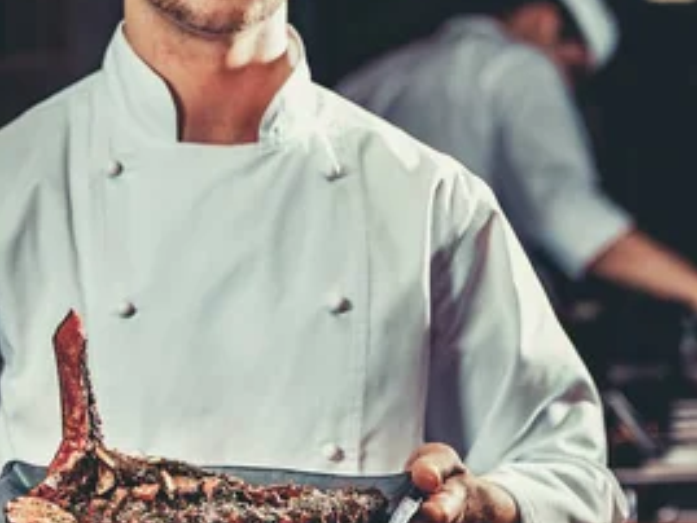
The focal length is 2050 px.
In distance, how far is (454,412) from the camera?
2.48 meters

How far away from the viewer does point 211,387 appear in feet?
7.57

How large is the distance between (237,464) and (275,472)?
110 millimetres

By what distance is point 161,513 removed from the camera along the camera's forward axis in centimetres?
211

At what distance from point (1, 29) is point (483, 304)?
391 centimetres

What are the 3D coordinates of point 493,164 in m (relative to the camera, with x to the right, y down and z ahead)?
(0.41, -0.27, 5.73)

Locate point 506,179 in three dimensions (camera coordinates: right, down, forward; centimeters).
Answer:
(44, -23, 572)

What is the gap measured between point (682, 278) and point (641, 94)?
4494 millimetres

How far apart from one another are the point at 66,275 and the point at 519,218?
11.3 feet

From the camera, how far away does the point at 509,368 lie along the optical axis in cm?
240

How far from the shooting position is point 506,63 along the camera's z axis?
567 cm

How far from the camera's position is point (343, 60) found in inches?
337

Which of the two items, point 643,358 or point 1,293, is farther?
point 643,358

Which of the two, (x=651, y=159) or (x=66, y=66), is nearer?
(x=66, y=66)

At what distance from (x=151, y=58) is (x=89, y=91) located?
4.8 inches

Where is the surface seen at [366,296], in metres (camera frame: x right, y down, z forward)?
(0.02, 0.04, 2.32)

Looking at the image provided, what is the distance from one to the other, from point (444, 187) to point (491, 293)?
137mm

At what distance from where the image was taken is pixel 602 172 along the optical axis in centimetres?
929

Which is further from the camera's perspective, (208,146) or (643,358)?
(643,358)

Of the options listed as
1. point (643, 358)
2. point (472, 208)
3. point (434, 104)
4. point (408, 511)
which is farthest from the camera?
point (643, 358)

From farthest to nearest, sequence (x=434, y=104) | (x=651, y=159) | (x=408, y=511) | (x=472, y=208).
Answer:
(x=651, y=159) > (x=434, y=104) > (x=472, y=208) > (x=408, y=511)

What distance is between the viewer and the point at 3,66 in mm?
5962

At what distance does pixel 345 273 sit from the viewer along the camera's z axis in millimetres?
2324
